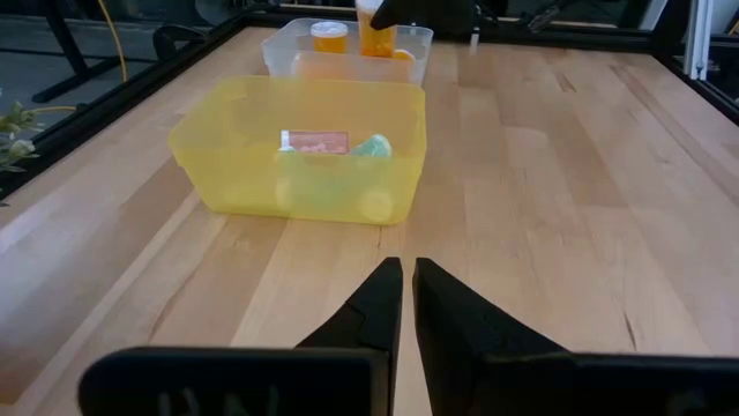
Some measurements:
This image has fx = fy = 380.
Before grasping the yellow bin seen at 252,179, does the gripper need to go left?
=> Yep
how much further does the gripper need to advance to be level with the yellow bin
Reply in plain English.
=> It's 173 millimeters.
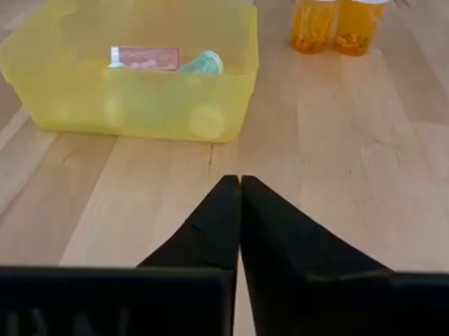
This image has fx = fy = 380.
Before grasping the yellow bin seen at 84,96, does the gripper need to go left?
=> Yep
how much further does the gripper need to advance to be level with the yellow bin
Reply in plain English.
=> It's 173 millimeters.
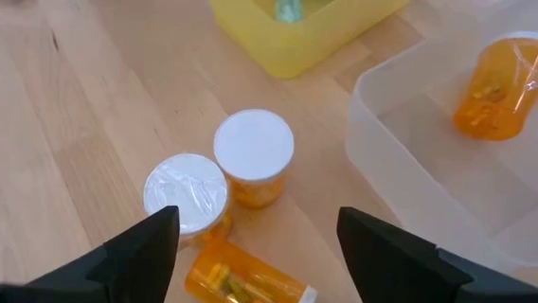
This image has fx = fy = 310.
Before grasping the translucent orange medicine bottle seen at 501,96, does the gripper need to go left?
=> Nope
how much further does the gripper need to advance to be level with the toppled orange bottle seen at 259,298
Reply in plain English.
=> It's 39 millimeters.
